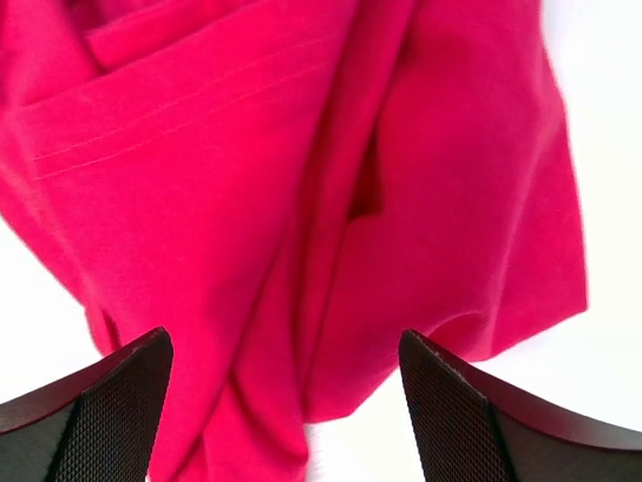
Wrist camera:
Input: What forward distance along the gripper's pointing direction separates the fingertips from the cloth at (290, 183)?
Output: about 1.7 inches
